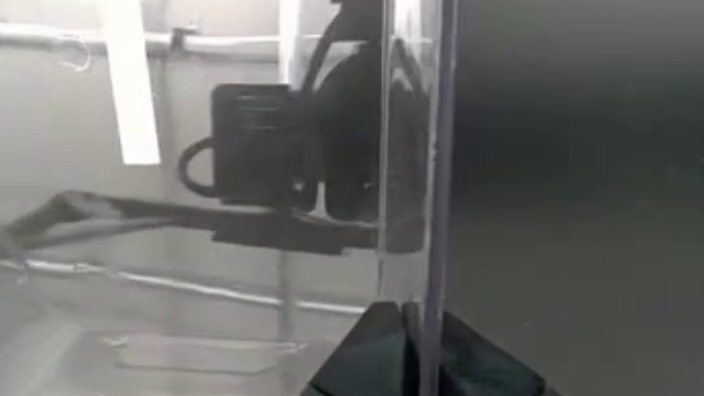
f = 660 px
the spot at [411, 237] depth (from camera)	17.1 cm
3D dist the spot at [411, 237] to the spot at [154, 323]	7.5 cm
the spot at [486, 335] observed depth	17.6 cm
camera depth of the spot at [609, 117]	16.0 cm
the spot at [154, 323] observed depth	18.2 cm
